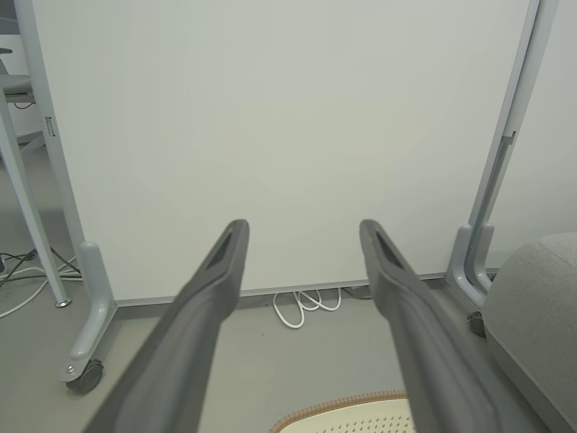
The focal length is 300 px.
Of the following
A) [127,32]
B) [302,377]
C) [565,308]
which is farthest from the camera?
[302,377]

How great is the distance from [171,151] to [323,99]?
13.02 inches

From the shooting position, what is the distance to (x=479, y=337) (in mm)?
728

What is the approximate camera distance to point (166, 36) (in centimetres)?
52.7

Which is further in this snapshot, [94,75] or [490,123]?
[490,123]

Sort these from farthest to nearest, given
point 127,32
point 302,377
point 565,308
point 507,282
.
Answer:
point 302,377, point 507,282, point 127,32, point 565,308

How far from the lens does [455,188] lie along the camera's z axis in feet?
2.413

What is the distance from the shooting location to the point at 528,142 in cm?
70.2

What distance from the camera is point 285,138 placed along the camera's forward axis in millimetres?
630

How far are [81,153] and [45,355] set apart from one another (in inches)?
18.92

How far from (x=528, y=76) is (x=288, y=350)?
0.870m

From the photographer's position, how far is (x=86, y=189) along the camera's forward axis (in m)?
0.630

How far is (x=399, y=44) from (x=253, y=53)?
296mm

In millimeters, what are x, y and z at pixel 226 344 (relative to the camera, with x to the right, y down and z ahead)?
(-149, 308, 731)

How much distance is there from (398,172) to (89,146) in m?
0.665

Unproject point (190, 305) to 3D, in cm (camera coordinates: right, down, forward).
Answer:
(-2.4, 2.2, 7.6)

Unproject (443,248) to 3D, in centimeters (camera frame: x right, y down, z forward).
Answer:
(44.7, 9.1, 81.6)

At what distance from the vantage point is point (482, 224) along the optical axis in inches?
31.59

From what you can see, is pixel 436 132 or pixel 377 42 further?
pixel 436 132

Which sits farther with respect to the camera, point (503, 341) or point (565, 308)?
point (503, 341)

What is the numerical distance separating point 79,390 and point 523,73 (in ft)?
3.909

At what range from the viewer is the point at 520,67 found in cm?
61.6

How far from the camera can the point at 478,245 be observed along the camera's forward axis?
82.7 cm
